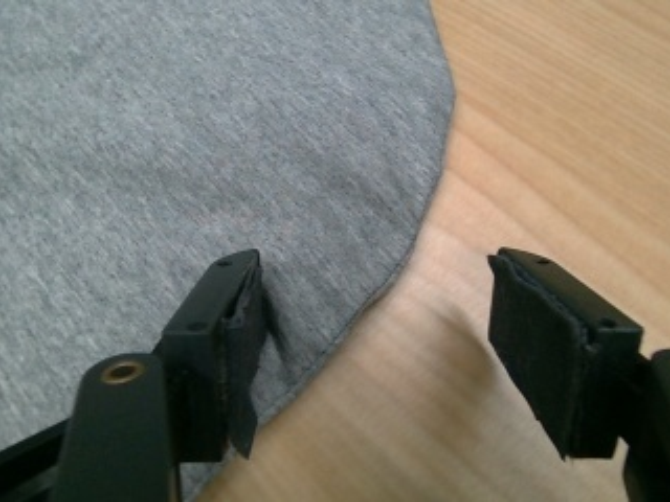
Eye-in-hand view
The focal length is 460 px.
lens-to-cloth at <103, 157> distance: 0.13 m
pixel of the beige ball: Beige ball not found
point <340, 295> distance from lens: 0.11 m
